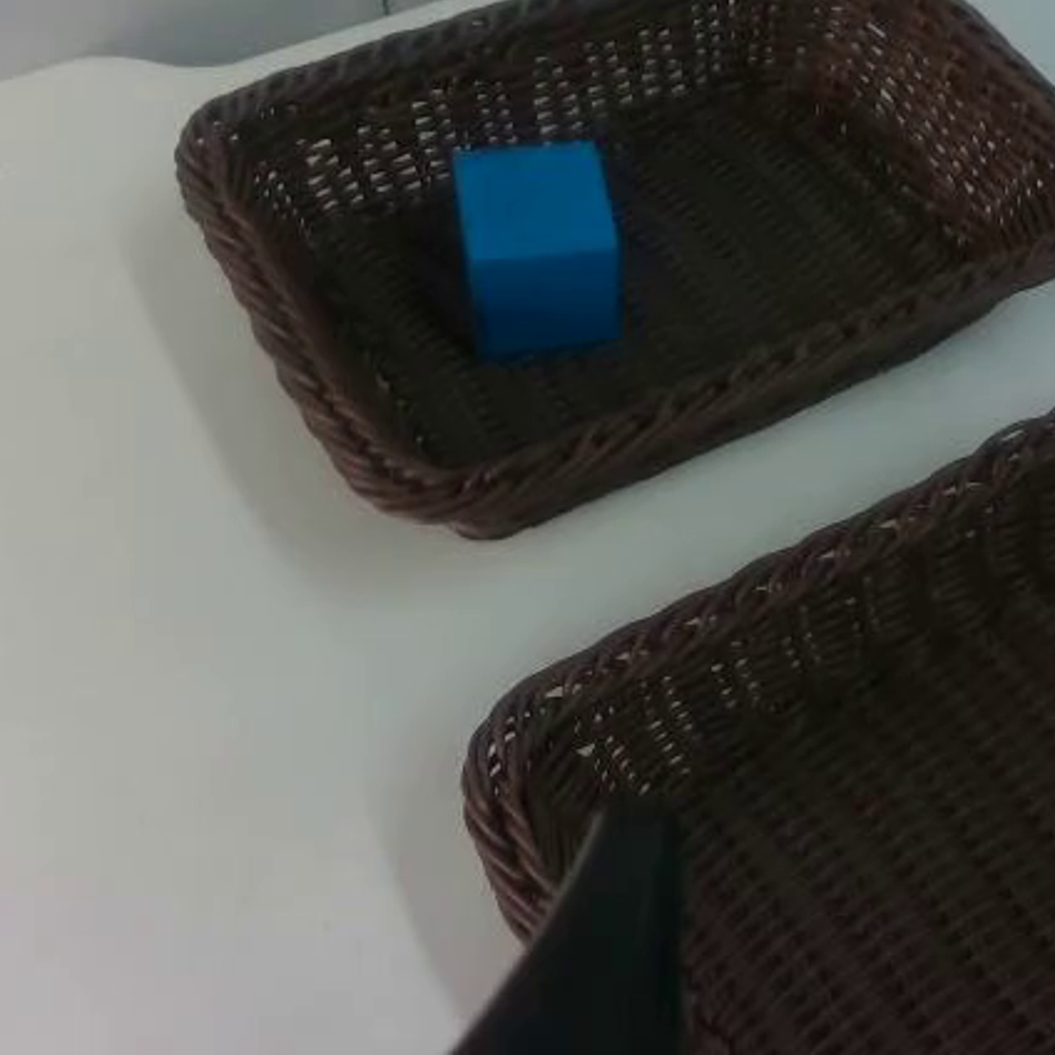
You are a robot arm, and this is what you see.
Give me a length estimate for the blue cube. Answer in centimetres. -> It measures roughly 7.1 cm.
